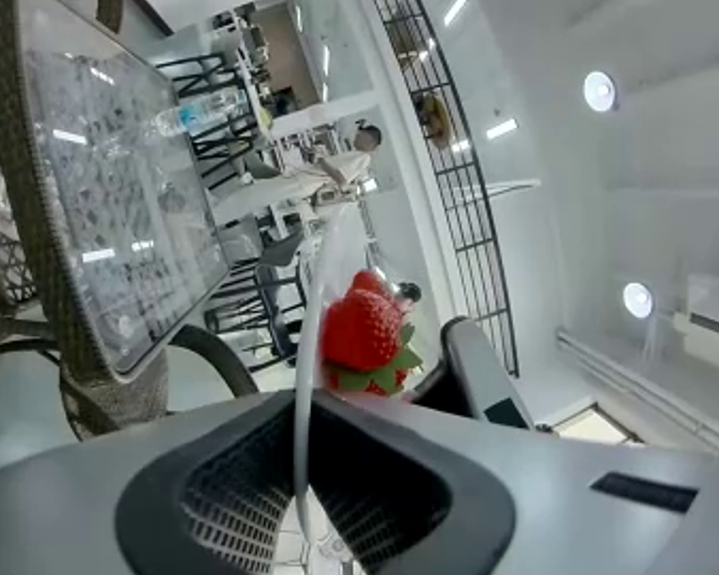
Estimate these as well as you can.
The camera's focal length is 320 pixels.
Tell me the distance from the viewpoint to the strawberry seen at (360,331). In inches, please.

Approx. 5.0 in

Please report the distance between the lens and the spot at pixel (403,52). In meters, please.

Approx. 4.141 m

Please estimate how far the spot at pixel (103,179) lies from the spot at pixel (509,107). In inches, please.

Approx. 257.2 in

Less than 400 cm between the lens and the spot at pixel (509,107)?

No

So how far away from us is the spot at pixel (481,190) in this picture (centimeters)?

Approx. 469.9 cm

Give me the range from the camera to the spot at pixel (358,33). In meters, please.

Approx. 3.716 m

